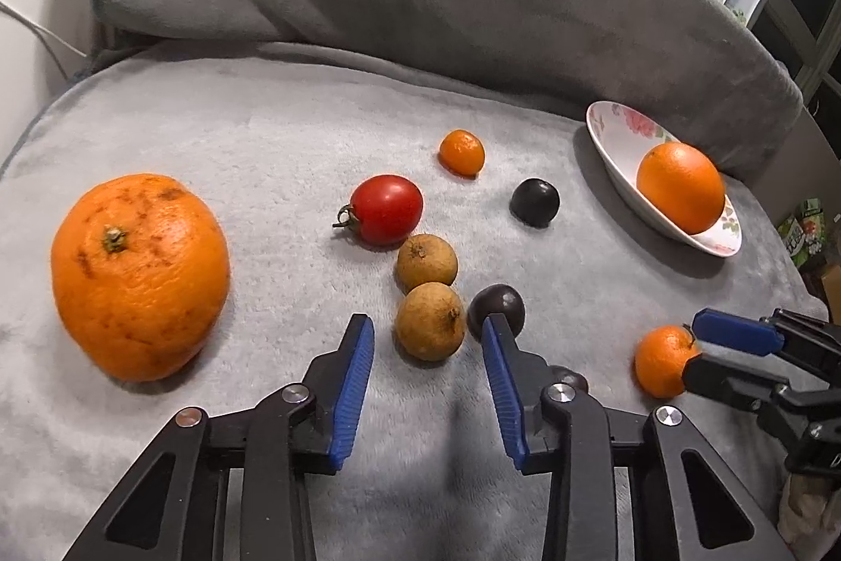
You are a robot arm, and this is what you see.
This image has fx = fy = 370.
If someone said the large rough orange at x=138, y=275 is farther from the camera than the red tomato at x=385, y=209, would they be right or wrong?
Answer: wrong
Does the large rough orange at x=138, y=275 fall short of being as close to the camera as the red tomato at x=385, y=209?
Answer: no
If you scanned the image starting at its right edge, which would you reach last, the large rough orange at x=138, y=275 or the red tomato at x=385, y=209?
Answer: the large rough orange
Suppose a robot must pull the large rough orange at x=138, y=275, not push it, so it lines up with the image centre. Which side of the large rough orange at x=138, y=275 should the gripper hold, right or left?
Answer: right
